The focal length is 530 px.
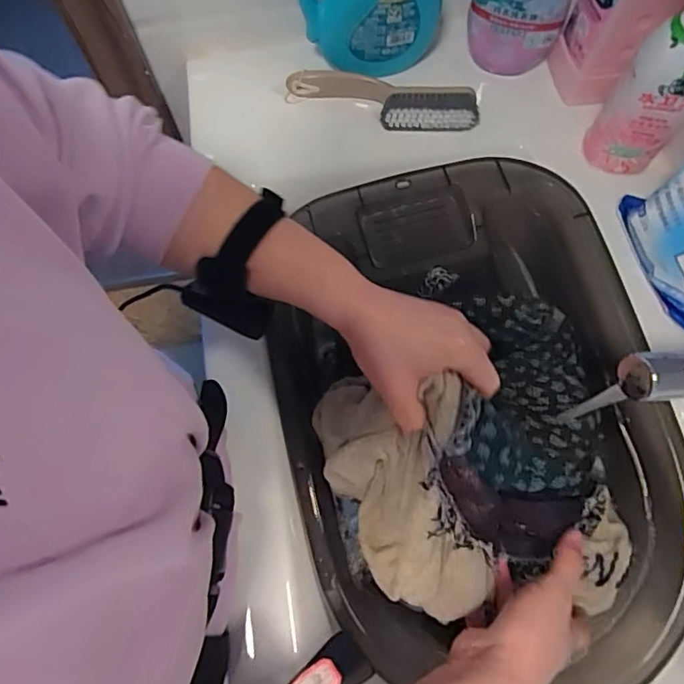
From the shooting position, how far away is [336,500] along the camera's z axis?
513mm

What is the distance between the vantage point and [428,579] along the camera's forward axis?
0.418m

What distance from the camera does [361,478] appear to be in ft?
1.497

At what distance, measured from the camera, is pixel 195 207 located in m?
0.346

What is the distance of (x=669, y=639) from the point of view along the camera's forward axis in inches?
17.57

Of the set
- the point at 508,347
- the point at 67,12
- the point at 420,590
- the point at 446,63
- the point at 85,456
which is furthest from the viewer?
the point at 446,63

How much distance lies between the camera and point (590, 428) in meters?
0.464

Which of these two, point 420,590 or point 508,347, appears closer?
point 420,590

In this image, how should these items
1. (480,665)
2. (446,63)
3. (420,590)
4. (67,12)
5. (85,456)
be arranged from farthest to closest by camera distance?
(446,63)
(67,12)
(420,590)
(480,665)
(85,456)

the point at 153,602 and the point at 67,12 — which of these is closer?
the point at 153,602

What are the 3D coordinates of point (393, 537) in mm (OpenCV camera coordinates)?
(40, 148, 439)

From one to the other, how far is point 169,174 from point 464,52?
0.469 metres

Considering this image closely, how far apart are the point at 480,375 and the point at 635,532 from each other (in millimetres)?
257

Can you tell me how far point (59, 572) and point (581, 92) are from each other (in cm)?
64.2

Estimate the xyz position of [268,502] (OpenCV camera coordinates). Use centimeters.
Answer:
(-6.1, 12.7, 45.5)

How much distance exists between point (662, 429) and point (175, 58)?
0.660 m

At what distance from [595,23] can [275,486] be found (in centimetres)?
53.8

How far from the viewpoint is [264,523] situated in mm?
447

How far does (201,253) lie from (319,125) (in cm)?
30.6

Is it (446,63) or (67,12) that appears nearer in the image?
(67,12)

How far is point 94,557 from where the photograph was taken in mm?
214

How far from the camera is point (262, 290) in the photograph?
0.380 metres

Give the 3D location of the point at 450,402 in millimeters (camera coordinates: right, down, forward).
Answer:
(75, 39, 380)
